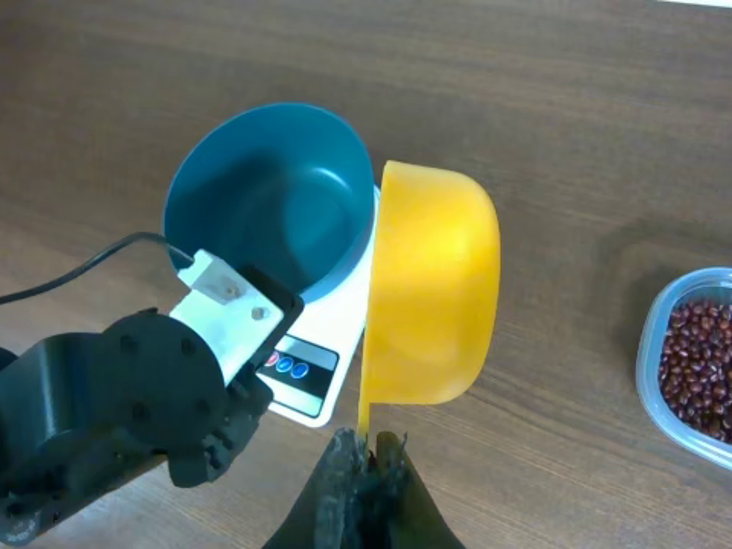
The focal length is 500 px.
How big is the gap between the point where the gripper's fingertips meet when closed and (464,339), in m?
0.029

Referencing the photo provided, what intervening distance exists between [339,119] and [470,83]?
18.3 cm

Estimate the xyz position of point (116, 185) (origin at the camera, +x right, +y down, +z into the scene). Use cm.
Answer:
(-27.4, -9.8, 54.6)

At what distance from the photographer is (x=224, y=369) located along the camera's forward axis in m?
0.252

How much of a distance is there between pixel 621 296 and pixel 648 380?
10.6 cm

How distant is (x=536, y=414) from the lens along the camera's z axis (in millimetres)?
374

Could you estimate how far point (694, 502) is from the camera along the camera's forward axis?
13.11 inches

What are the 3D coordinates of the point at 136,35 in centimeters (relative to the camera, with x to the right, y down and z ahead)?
(-29.0, -30.2, 62.3)

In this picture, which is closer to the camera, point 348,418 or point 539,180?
point 348,418

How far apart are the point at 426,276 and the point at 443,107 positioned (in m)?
0.428

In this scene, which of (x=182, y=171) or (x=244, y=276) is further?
(x=182, y=171)

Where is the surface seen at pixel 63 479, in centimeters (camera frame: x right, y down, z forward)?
(-11.4, 7.8, 18.7)

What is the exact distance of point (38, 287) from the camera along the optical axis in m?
0.520

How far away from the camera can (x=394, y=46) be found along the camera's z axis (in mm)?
525

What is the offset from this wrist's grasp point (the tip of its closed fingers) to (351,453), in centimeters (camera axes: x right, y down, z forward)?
(-0.3, -0.5, -1.3)

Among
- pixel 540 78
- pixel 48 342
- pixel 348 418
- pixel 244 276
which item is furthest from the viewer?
pixel 540 78

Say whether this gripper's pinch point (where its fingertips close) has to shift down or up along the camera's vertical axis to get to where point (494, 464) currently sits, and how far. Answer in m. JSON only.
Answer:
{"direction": "down", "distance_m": 0.108}

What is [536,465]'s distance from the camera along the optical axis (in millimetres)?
362

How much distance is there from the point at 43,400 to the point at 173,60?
1.764 feet

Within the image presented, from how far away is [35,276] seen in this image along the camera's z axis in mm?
528

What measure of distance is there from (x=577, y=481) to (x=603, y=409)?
0.182 ft

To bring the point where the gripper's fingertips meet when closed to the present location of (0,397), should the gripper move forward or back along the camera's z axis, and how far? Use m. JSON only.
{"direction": "forward", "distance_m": 0.088}

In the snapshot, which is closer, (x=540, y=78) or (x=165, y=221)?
(x=165, y=221)

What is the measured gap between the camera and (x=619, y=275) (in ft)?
1.294

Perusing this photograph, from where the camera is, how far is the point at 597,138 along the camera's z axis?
439 mm

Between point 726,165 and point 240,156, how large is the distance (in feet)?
1.341

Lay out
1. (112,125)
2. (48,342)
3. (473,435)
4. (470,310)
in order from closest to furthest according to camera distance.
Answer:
(470,310) < (48,342) < (473,435) < (112,125)
